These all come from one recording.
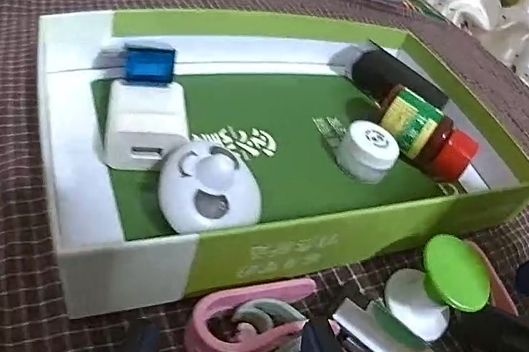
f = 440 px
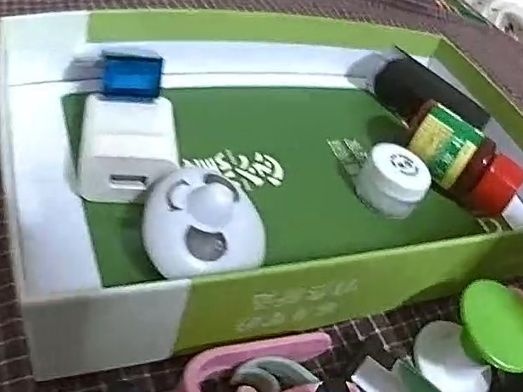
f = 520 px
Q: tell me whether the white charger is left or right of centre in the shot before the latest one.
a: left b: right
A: a
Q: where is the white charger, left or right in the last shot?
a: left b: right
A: a
